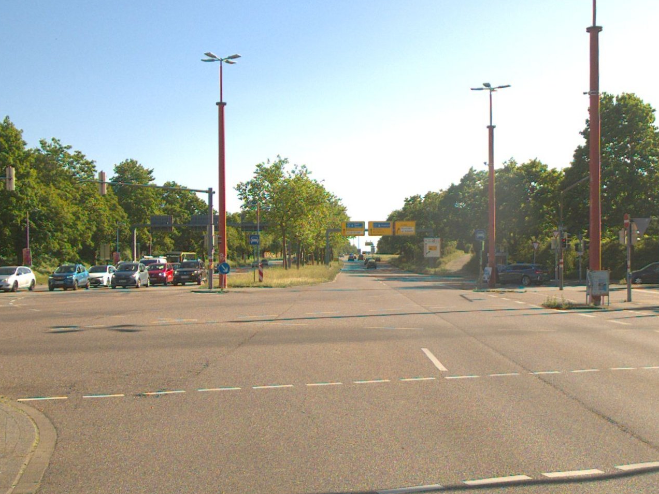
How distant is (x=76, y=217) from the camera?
3130 inches

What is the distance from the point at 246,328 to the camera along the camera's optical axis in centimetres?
1948

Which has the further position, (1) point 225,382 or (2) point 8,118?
(2) point 8,118

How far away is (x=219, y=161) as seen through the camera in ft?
158

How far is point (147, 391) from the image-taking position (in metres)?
10.4

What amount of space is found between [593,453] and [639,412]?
230 cm

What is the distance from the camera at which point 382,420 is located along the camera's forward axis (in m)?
8.40

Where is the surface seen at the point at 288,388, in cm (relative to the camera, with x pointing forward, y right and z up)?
(1052, -52, -169)

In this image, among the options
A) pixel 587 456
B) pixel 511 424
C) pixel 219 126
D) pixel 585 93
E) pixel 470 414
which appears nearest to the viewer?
pixel 587 456

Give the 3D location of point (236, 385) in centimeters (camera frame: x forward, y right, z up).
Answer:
(1072, -119, -169)

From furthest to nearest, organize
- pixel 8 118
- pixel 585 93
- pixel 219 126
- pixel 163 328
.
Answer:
pixel 8 118
pixel 219 126
pixel 585 93
pixel 163 328

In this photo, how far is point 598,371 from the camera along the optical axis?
40.2 feet

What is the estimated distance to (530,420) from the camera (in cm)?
844

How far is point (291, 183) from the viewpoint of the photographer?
79.7m

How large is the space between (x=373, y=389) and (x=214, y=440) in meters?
3.43

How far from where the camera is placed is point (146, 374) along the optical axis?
11783mm

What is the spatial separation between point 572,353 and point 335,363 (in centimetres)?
439

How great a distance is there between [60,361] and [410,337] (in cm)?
714

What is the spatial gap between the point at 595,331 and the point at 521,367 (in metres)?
7.09

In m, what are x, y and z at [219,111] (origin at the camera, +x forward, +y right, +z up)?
(48.15, -6.30, 7.39)

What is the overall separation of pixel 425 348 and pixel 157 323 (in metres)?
8.30

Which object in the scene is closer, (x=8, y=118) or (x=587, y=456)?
(x=587, y=456)

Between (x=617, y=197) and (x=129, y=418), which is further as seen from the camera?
(x=617, y=197)
